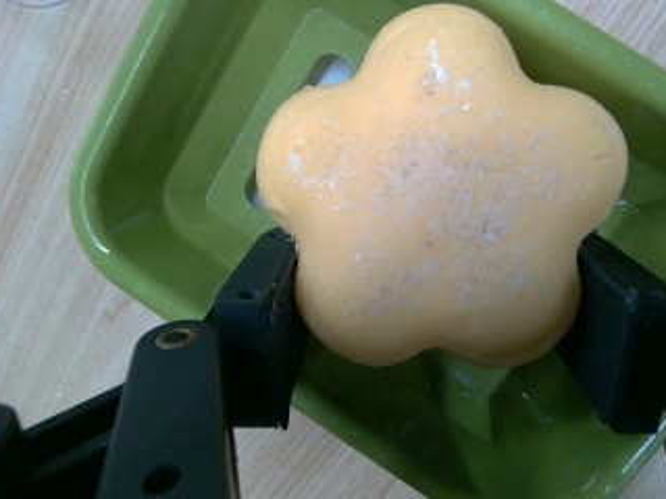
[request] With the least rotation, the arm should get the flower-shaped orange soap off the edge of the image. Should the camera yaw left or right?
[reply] left
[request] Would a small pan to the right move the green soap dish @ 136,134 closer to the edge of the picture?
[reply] yes
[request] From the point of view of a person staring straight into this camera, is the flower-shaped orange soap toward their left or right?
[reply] left
